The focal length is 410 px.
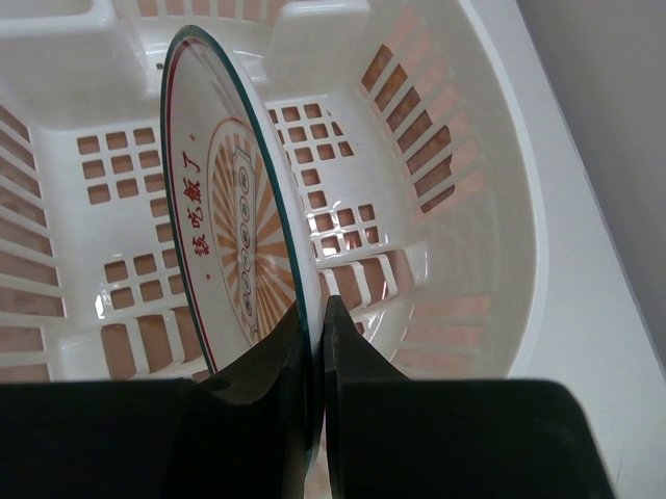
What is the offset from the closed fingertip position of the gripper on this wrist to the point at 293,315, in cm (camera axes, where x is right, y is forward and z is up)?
(-0.7, -3.0, 0.1)

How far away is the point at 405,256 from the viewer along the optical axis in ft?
1.099

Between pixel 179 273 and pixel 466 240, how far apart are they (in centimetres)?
22.3

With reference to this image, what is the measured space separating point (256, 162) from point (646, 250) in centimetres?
49.0

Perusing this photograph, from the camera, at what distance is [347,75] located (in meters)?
0.370

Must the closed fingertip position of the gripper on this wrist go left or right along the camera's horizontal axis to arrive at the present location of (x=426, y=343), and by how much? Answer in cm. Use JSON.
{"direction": "right", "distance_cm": 7.3}

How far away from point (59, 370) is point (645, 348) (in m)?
0.545

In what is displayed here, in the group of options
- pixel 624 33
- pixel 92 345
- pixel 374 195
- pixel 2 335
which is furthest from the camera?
pixel 624 33

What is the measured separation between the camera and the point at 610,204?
1.585ft

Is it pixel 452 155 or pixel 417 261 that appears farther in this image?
pixel 417 261

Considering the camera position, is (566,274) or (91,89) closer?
(91,89)

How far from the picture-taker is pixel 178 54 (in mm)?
174

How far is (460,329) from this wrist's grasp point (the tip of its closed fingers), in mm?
158

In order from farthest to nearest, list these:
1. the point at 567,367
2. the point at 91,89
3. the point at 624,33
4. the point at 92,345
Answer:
1. the point at 624,33
2. the point at 567,367
3. the point at 91,89
4. the point at 92,345

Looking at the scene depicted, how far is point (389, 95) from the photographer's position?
34.8cm

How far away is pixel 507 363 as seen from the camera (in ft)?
0.717

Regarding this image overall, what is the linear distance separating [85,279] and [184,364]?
0.332ft

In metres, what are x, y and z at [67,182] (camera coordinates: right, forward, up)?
(-0.211, 0.320, 0.055)

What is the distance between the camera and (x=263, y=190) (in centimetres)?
16.3

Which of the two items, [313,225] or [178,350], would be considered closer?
[178,350]

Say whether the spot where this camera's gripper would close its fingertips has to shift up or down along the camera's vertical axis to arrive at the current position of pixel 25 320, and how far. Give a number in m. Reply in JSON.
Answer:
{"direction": "down", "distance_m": 0.020}

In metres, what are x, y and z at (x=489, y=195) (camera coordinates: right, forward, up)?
(0.102, 0.270, 0.037)

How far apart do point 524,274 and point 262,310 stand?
0.150 metres

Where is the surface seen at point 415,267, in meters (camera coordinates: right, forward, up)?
(0.065, 0.334, -0.012)

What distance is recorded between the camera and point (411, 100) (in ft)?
1.078

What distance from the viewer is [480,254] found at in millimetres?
277
